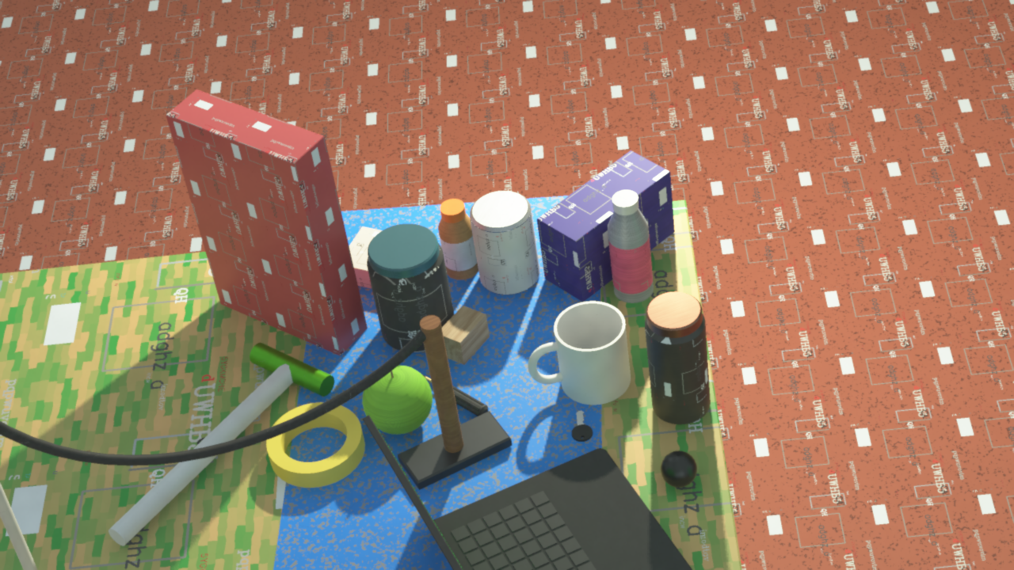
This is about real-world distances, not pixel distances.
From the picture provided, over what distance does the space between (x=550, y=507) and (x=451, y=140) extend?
1.745 metres

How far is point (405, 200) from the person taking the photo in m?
3.693

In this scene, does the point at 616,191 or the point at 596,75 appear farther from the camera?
the point at 596,75

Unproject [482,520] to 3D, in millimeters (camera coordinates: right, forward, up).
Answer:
(-26, 2148, -254)

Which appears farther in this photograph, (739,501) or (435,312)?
(739,501)

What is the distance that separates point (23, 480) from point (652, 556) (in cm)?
73.7

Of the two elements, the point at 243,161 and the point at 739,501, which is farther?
the point at 739,501

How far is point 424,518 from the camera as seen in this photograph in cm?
191.1

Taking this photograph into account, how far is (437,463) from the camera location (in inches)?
87.09

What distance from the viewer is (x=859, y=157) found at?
143.13 inches

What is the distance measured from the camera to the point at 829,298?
337.7cm

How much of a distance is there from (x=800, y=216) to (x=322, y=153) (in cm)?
151.0

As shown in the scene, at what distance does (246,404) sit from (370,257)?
0.221m

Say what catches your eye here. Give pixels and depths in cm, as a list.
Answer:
- hammer (226, 431): 227.4 cm
- jar (408, 281): 228.5 cm

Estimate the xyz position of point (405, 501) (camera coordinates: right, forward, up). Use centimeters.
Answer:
(-11.1, 219.6, -23.9)

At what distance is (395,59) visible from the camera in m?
4.023

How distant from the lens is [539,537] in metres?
2.122

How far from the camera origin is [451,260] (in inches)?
95.79
